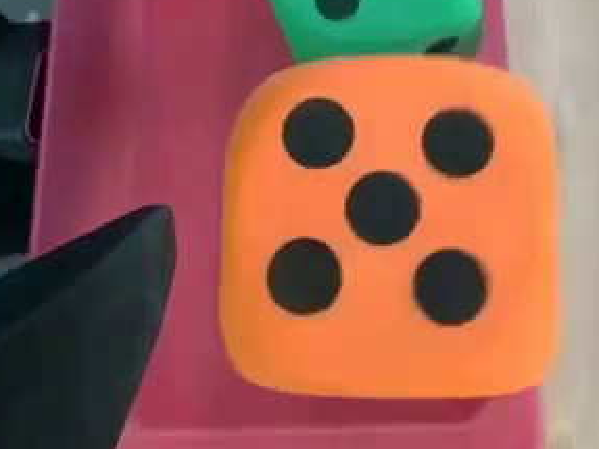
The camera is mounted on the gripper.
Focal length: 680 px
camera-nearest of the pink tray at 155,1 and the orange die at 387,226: the orange die
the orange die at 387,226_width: 7.7 centimetres
